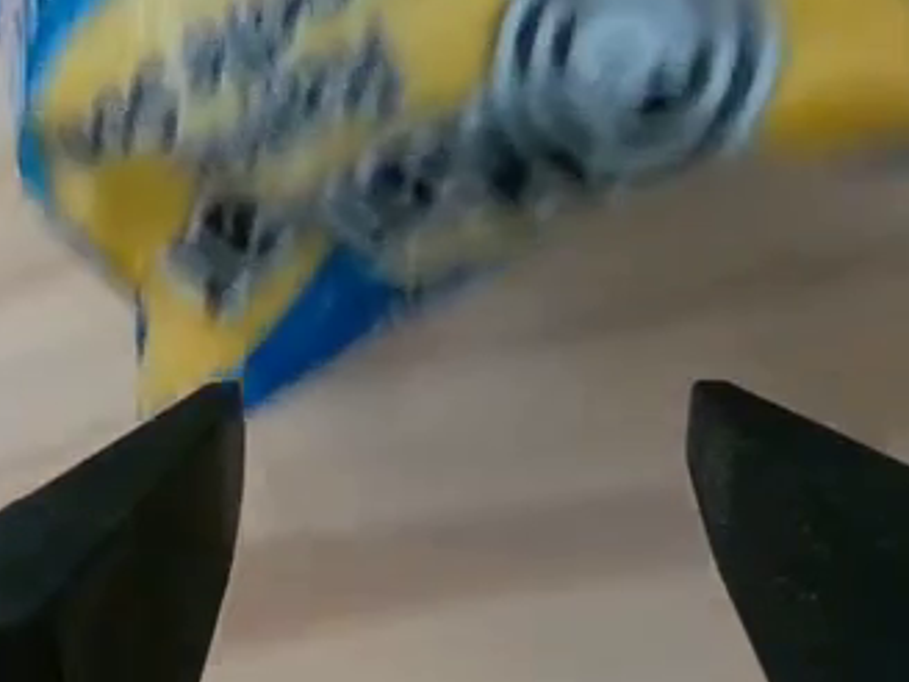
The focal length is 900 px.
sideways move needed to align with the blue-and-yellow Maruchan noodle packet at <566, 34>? 5 mm right
